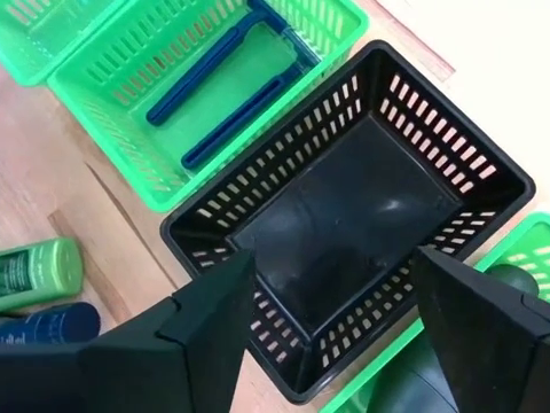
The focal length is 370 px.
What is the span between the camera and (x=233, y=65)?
260mm

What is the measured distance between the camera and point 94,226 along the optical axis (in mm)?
264

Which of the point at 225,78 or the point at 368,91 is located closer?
the point at 368,91

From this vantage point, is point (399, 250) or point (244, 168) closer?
point (244, 168)

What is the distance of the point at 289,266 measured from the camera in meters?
0.233

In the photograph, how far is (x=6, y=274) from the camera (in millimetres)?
240

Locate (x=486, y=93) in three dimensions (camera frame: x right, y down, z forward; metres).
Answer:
(0.137, -0.073, 0.230)

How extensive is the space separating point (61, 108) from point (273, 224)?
0.182 m

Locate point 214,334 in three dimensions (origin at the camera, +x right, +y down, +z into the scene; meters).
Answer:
(-0.011, 0.024, 0.073)

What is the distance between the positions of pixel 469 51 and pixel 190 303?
250mm

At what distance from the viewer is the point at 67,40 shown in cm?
29.0

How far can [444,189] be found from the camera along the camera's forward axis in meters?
0.222

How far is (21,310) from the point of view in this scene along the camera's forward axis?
0.829 ft

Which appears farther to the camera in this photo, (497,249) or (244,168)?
(244,168)

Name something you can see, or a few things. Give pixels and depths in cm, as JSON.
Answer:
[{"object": "black basket", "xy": [354, 218], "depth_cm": 23.0}]

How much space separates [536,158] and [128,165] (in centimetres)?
24.0

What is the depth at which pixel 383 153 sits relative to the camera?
0.233m

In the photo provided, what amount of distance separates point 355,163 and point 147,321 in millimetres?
190
